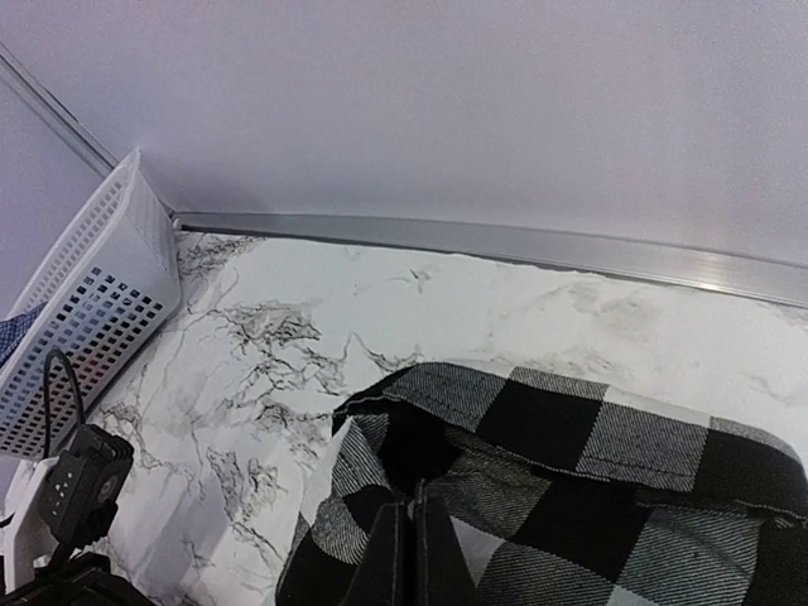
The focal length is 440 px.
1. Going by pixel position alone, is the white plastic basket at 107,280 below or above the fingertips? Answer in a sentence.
The white plastic basket at 107,280 appears above the fingertips in the image.
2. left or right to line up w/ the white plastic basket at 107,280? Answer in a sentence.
To line up with the white plastic basket at 107,280, the gripper must shift left.
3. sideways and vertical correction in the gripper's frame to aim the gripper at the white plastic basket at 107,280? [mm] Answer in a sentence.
The alignment correction needed for the white plastic basket at 107,280 in the gripper's own frame is 224 mm to the left and 26 mm down.
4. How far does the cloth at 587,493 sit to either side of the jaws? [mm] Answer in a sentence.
The lateral move that lines the hand up with the cloth at 587,493 is 60 mm to the right.
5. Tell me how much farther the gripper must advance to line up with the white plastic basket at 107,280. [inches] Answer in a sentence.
Only counting the approach direction, the white plastic basket at 107,280 is forward of the fingertip plane by 8.2 in.
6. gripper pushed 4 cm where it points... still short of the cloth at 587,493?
nope
